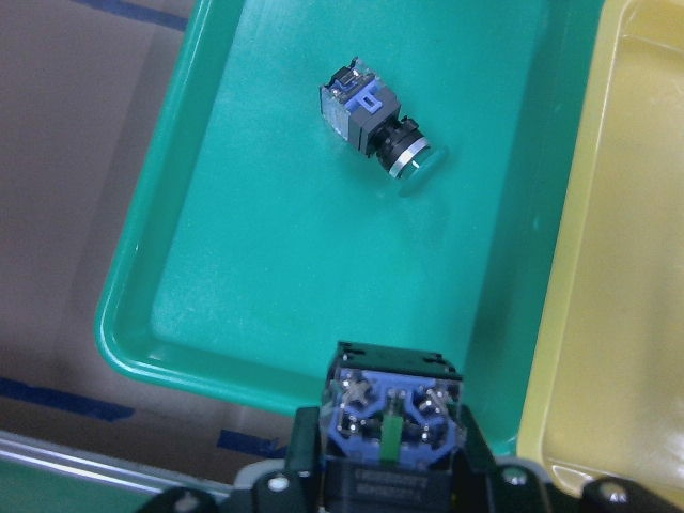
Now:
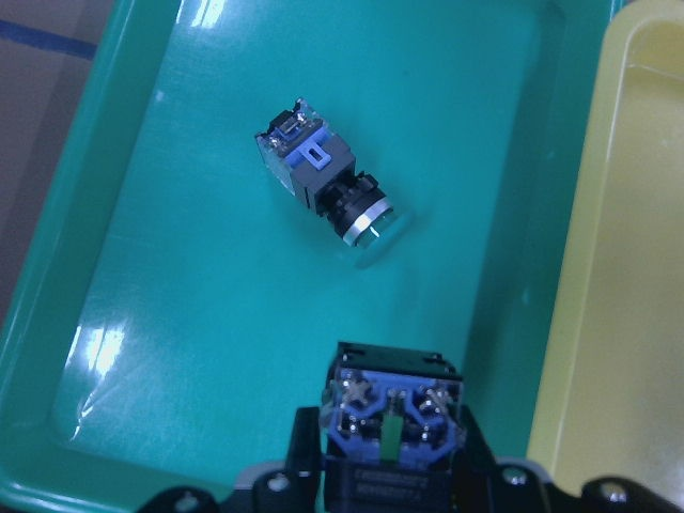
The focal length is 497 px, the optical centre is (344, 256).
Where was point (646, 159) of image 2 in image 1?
[636, 114]
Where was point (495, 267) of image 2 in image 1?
[511, 201]
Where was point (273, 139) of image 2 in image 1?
[333, 90]
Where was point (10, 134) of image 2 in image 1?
[112, 88]
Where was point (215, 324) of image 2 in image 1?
[283, 244]
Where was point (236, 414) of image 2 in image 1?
[301, 316]
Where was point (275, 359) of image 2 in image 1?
[331, 273]
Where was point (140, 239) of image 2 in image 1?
[221, 175]
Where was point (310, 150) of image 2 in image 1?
[364, 98]
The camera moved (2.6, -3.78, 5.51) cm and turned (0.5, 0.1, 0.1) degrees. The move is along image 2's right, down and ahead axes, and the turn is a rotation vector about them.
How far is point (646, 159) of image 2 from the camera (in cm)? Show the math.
Same point in image 1: (636, 114)
Lens distortion: small
Without the rotation = (636, 114) rotated by (-0.5, -0.1, -0.1) degrees = (634, 118)
Parallax in y = 118 - 159 = -41 px
Pixels from centre = 118 - 256 = -138 px
Depth = (focal length * move down - pixels from centre * move ahead) / parallax = (497 * (-3.78) - (-138) * 5.51) / (-41) = (-1878.66 - (-760.38)) / (-41) = -1118.28 / (-41) = 27.3 cm
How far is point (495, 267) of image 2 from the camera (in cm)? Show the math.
Same point in image 1: (511, 201)
Lens distortion: small
Without the rotation = (511, 201) rotated by (-0.5, -0.1, -0.1) degrees = (510, 205)
Parallax in y = 205 - 267 = -62 px
Pixels from centre = 205 - 256 = -51 px
Depth = (focal length * move down - pixels from centre * move ahead) / parallax = (497 * (-3.78) - (-51) * 5.51) / (-62) = (-1878.66 - (-281.01)) / (-62) = -1597.65 / (-62) = 25.8 cm
